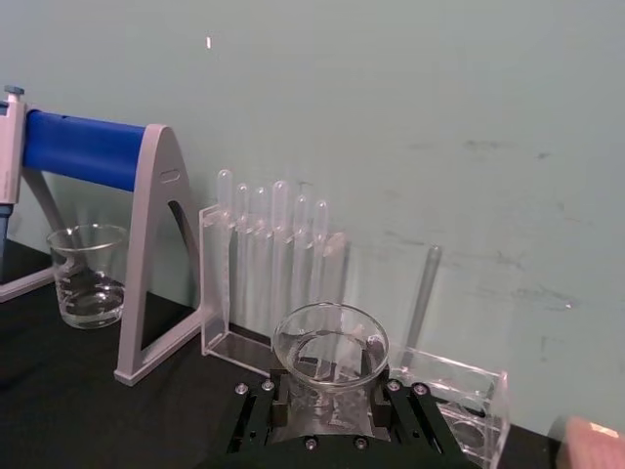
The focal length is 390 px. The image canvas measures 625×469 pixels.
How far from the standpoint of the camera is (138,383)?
422 mm

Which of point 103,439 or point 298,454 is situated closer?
point 298,454

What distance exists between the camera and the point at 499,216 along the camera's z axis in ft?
1.161

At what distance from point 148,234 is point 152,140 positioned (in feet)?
0.317

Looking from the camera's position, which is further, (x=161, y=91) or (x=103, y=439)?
(x=161, y=91)

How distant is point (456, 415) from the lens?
1.315ft

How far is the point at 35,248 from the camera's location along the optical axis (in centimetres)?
70.8

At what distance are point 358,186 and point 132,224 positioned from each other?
23.9 cm

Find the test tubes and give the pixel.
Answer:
(278, 244)

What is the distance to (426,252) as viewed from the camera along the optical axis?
395 millimetres

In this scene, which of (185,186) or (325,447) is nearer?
(325,447)

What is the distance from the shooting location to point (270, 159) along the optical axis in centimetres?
44.1

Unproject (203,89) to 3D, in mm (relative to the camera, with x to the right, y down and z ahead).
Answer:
(-125, -171, 451)

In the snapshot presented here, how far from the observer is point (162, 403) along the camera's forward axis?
40.1cm

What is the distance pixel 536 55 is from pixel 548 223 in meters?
0.141

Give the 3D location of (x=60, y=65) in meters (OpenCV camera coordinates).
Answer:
(-0.356, -0.240, 0.542)

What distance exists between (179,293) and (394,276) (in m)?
0.334

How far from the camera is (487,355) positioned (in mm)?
401
